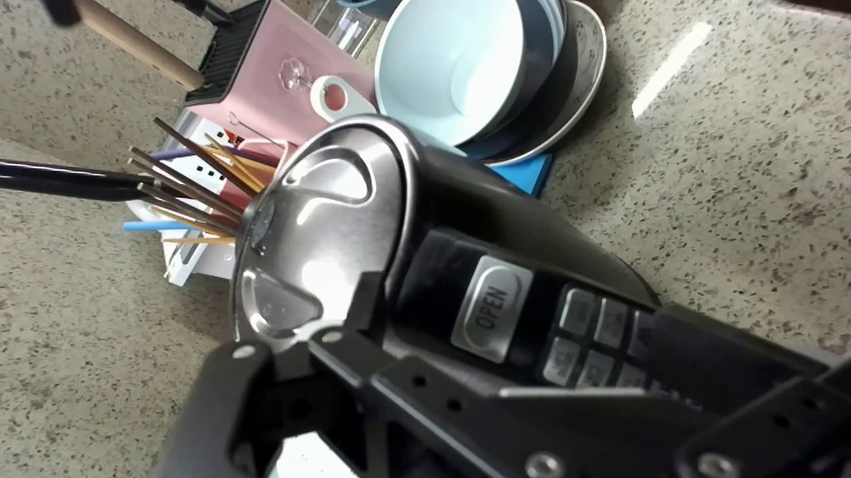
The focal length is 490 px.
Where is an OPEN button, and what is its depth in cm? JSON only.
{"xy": [494, 310], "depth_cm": 14.9}
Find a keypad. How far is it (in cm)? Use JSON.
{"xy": [577, 310], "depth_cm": 14.7}
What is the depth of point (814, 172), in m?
0.304
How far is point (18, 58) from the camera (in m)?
0.637
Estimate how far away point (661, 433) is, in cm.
8.6
